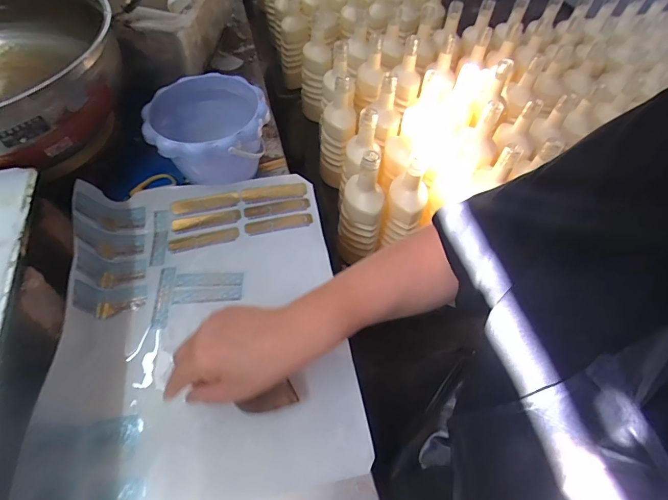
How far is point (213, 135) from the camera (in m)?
0.500
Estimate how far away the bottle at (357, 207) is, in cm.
71.7
